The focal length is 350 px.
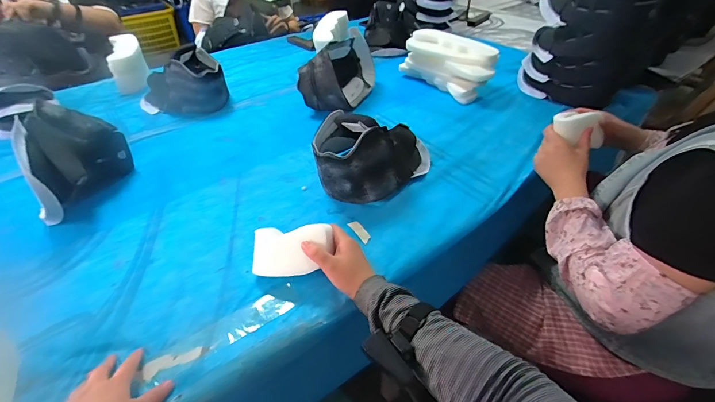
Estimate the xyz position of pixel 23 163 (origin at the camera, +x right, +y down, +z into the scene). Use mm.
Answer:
(-547, -61, 572)

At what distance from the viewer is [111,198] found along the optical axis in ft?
2.40

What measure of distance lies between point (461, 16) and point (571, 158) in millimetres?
1198

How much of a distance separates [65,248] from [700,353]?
1.07 m

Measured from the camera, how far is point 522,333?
2.378 ft

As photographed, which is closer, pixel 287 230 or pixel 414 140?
pixel 287 230

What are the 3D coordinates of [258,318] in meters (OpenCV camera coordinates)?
(-0.148, 0.176, 0.522)

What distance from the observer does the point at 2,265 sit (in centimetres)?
59.7

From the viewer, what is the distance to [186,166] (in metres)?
0.81

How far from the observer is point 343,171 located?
2.099 ft

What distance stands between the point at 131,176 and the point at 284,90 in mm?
497

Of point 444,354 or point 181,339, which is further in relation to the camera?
point 181,339

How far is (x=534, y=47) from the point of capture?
1090 mm

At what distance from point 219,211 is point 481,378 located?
549mm

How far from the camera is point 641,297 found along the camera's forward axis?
0.46 metres

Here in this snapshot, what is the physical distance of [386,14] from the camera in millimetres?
1316

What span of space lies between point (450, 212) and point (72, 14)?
1570 millimetres

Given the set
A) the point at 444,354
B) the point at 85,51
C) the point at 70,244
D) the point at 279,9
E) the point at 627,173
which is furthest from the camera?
the point at 279,9

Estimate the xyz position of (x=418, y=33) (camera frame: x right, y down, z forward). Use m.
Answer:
(0.185, -0.511, 1.063)

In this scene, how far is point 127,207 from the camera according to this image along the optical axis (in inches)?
27.96

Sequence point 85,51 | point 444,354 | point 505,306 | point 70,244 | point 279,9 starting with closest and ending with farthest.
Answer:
point 444,354 → point 70,244 → point 505,306 → point 85,51 → point 279,9

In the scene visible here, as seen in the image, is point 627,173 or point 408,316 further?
point 627,173

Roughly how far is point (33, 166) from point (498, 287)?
35.59 inches
